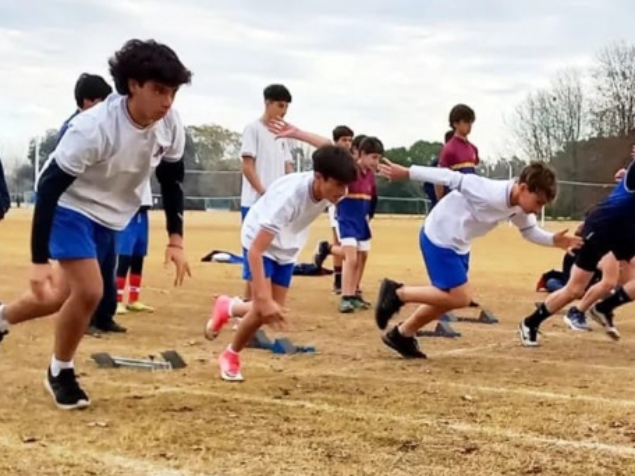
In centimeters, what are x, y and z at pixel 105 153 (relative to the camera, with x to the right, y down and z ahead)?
(-111, -44, 567)

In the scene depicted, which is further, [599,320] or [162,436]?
[599,320]

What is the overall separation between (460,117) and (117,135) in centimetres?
694

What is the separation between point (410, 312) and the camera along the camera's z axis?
37.1ft

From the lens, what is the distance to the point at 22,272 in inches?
694

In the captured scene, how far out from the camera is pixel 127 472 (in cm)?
461

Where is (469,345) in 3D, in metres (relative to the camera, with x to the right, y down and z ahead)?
(1.30, 0.92, 8.99)

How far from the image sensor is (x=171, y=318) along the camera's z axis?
36.3ft

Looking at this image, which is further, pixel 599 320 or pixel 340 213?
pixel 340 213

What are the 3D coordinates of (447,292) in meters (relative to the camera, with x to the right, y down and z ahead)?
(0.99, 0.42, 8.06)

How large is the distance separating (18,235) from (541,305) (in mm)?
22277

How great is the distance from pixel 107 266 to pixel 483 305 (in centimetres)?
518

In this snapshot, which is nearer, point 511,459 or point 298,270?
point 511,459

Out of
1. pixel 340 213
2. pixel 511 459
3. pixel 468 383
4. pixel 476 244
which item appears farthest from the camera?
pixel 476 244

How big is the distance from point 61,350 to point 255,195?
197 inches

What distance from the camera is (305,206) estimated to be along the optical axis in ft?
22.5

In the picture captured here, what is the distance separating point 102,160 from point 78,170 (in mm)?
163

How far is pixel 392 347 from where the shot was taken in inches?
321

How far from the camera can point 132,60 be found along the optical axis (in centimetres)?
550

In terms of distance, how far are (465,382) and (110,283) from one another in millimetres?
3936

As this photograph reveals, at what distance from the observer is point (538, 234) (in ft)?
27.1

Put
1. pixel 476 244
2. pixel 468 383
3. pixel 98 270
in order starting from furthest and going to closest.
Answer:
pixel 476 244
pixel 468 383
pixel 98 270

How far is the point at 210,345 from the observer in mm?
8874
